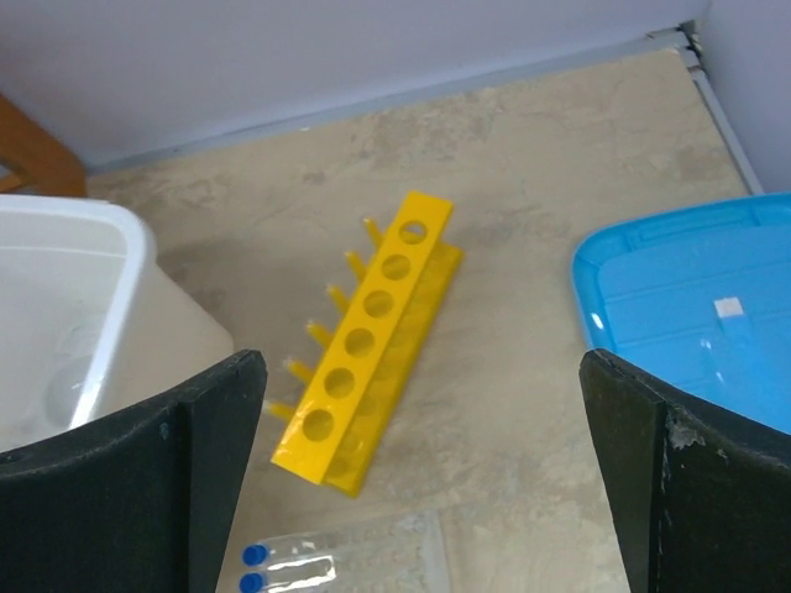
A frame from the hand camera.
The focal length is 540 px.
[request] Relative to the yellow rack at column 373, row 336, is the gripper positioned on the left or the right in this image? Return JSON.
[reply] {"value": "right"}
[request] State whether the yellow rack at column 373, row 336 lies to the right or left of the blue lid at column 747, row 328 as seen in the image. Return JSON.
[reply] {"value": "left"}
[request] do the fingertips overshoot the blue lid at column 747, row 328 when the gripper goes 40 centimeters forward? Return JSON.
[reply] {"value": true}
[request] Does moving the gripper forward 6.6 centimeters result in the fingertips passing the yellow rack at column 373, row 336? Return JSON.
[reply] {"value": false}
